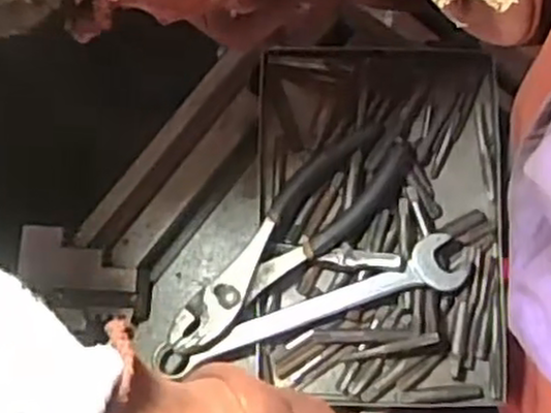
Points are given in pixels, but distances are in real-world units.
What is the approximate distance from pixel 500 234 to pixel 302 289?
13.9cm

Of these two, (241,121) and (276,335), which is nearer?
(276,335)

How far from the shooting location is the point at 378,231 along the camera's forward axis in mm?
509

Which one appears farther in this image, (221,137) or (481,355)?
(221,137)

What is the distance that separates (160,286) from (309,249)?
10.6cm

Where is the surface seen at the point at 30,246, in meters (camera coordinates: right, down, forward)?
(-0.156, 0.025, 0.496)

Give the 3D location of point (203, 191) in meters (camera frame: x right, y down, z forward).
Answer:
(-0.050, -0.010, 0.537)

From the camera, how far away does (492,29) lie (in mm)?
373

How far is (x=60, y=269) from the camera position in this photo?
1.628 feet

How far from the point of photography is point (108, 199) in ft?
1.737

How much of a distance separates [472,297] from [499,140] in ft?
0.373

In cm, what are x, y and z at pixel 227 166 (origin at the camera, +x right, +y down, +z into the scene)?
(-3.3, -2.8, 54.1)

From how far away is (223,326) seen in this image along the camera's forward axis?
0.484 m

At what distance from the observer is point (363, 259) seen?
0.490 metres

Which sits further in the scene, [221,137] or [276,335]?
[221,137]

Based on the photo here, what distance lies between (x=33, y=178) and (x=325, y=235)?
195mm

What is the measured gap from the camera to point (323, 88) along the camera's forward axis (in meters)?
0.531

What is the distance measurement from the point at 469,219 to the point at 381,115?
0.300 ft

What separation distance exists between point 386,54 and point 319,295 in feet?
0.573

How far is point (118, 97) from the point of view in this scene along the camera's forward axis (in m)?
0.525

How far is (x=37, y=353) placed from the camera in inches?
9.06
